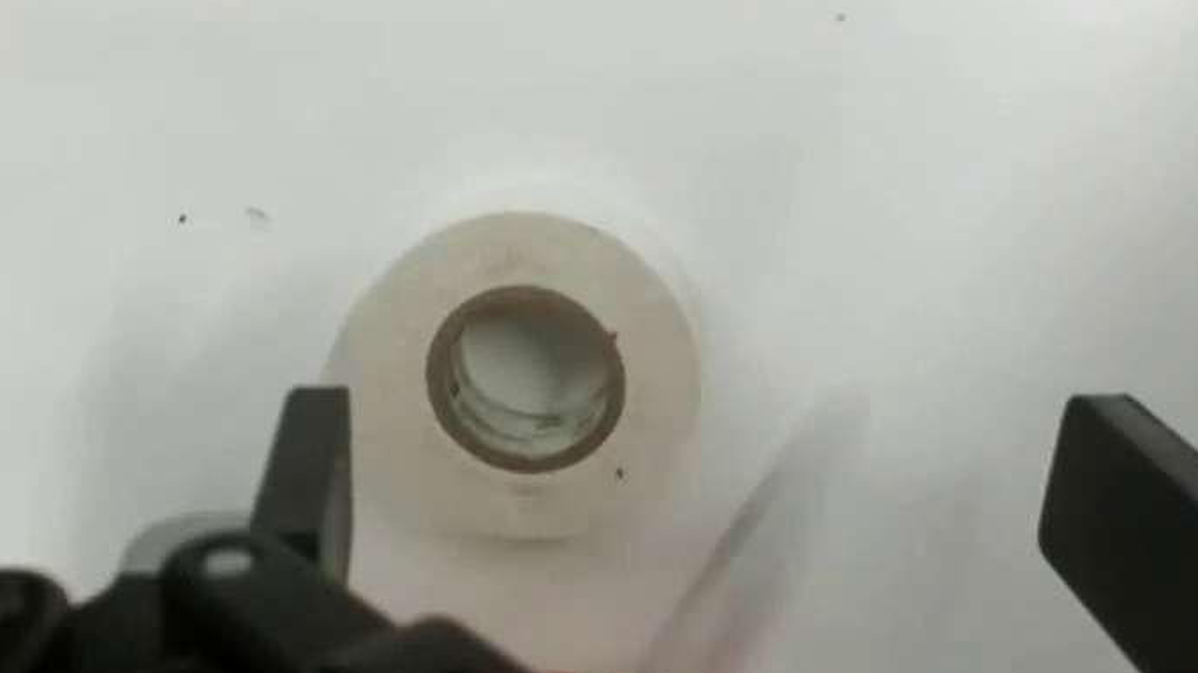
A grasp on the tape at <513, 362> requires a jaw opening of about 5.7 centimeters.
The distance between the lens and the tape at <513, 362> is 22.1 centimeters.
